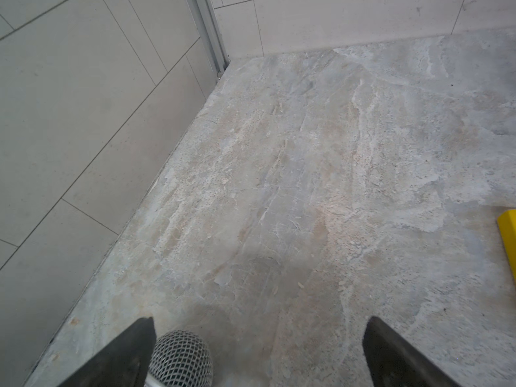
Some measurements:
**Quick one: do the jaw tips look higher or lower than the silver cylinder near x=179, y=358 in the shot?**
higher

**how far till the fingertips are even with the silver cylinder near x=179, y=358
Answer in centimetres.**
2 cm

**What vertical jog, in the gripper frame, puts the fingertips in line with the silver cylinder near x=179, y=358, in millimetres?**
down: 58 mm

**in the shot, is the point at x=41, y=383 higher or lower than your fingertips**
lower

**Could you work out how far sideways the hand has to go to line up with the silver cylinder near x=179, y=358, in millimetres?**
left: 49 mm

